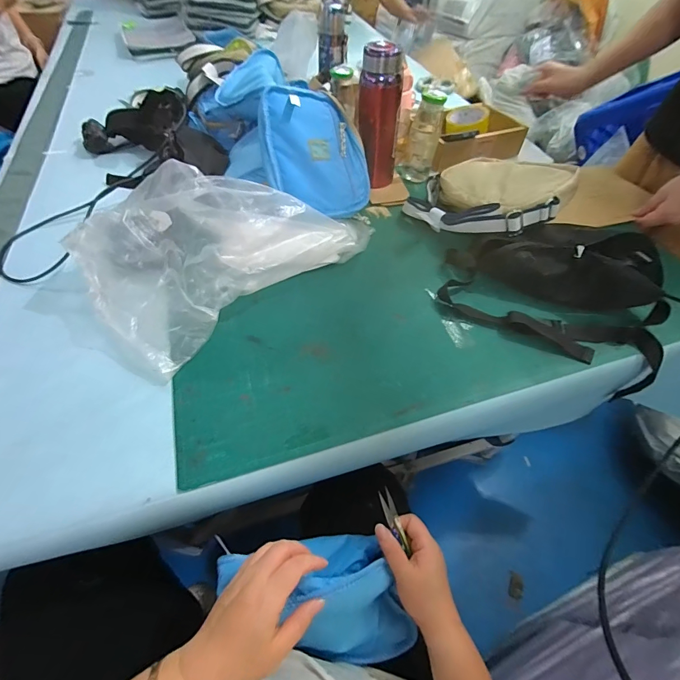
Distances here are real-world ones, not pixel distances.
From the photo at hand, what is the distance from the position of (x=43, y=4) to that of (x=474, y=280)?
243.0cm

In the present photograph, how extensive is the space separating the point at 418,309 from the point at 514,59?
2073mm

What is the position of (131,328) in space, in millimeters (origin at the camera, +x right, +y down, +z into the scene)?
(-291, -16, 492)

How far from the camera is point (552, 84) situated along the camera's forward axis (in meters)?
0.822

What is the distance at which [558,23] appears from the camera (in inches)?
67.49

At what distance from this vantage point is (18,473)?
396mm

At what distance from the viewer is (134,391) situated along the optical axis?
464mm

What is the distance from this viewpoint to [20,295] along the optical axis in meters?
0.551

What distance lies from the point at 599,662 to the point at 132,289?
1.054 meters

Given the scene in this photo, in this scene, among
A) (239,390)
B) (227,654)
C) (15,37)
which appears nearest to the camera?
(227,654)

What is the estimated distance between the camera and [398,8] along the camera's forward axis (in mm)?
1668

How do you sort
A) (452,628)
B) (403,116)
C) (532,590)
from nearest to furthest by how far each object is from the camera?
(452,628) → (403,116) → (532,590)

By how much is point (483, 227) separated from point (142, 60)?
134.3cm

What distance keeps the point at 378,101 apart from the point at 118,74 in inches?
39.19

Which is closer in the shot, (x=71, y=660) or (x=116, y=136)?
(x=71, y=660)

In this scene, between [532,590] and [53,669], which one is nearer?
[53,669]

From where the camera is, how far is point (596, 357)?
0.511 m

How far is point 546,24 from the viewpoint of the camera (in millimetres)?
1749

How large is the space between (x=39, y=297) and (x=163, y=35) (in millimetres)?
1250

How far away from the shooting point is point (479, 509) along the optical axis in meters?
1.110

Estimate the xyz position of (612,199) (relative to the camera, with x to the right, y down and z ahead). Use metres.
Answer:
(0.571, -0.295, 0.740)

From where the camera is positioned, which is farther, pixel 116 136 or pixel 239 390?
pixel 116 136

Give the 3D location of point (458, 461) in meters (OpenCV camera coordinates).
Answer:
(0.383, 0.394, 1.141)
